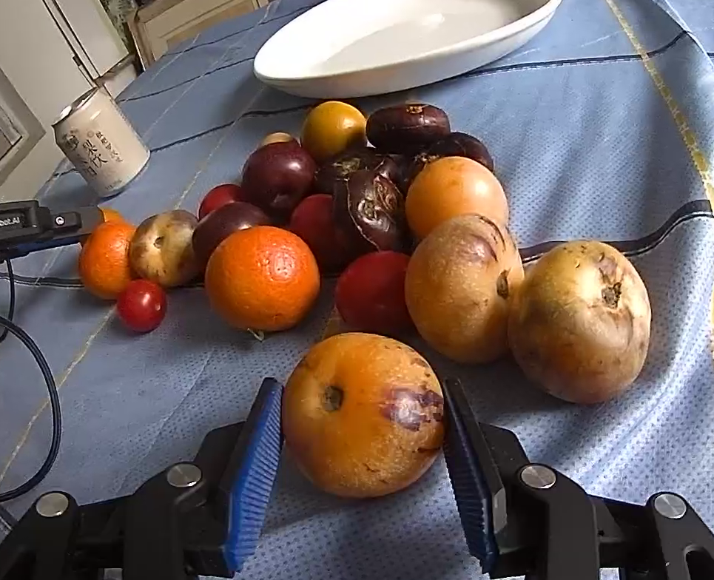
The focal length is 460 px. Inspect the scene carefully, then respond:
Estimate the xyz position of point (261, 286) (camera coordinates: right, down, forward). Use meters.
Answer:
(-0.034, -0.001, 0.162)

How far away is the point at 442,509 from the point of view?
0.114 m

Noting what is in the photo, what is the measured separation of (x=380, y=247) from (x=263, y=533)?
10.7cm

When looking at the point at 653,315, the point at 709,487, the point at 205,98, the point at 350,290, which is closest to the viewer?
the point at 709,487

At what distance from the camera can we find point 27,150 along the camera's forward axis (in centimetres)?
113.7

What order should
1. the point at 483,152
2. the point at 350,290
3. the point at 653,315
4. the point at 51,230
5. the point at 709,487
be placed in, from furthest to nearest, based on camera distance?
1. the point at 51,230
2. the point at 483,152
3. the point at 350,290
4. the point at 653,315
5. the point at 709,487

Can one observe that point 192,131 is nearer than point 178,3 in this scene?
Yes

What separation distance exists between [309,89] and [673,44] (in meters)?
0.243

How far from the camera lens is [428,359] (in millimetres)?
151

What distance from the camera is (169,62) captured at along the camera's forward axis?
0.646m

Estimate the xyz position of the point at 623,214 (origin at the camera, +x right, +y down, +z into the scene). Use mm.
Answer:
(108, -30, 161)

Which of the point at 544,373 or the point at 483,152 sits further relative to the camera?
the point at 483,152

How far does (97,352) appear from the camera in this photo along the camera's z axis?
0.226 metres

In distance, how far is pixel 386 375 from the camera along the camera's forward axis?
101 millimetres

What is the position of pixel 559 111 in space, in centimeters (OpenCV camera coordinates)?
(11.0, -9.6, 21.6)

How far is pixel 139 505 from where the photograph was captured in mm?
66

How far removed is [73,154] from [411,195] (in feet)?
1.049

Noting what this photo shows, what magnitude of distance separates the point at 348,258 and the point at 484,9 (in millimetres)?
299

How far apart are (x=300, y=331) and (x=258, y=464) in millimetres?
97

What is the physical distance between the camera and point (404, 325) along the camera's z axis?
153 millimetres

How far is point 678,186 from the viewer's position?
0.474ft

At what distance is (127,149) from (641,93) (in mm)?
390

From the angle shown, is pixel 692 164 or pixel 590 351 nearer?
pixel 590 351
